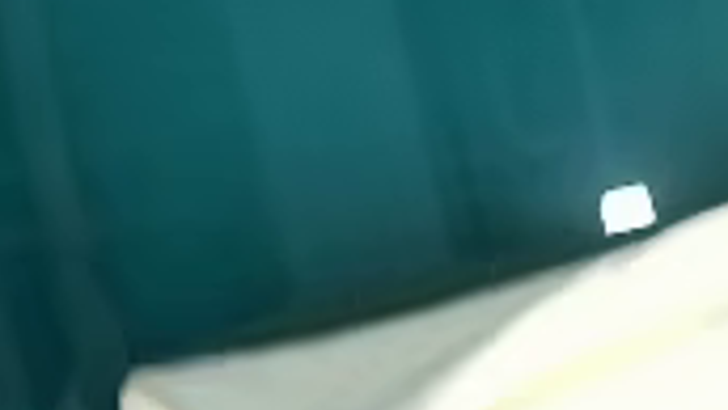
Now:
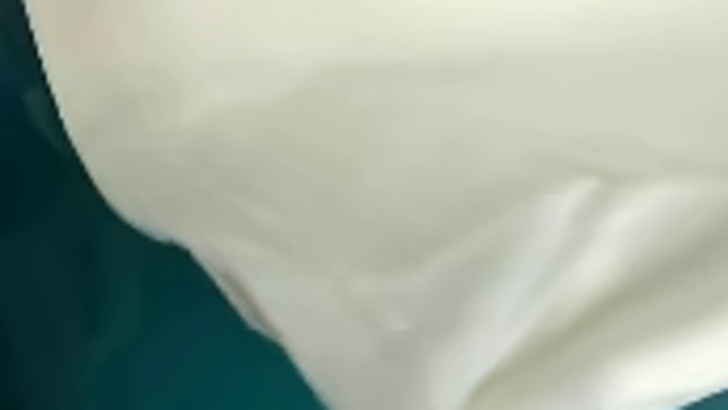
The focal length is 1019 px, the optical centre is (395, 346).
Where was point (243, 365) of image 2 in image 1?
out of view
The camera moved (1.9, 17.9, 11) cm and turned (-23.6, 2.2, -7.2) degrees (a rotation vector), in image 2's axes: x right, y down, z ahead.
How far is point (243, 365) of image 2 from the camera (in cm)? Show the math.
Match in image 1: out of view, so can't triangulate
Estimated depth: about 31.2 cm
